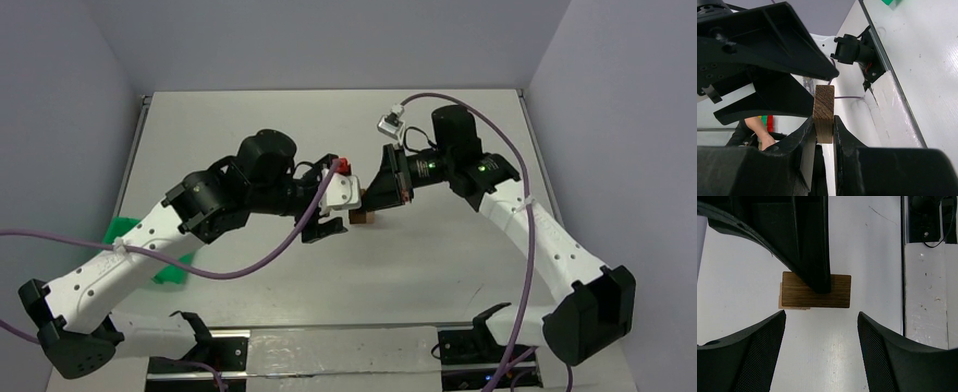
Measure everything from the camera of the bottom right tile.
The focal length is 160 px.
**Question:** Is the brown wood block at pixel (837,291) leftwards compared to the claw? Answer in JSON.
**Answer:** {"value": false}

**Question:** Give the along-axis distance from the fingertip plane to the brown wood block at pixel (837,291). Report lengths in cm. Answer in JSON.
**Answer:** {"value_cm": 0.9}

